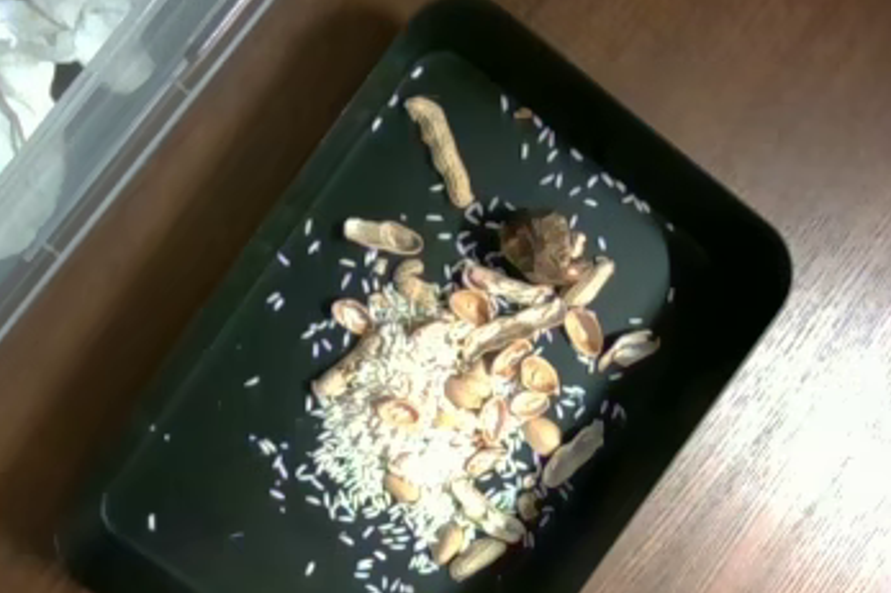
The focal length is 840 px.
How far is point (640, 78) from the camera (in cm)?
36.5
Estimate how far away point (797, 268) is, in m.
0.375
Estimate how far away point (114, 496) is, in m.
0.352
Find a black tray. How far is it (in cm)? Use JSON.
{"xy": [198, 573], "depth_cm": 35.8}
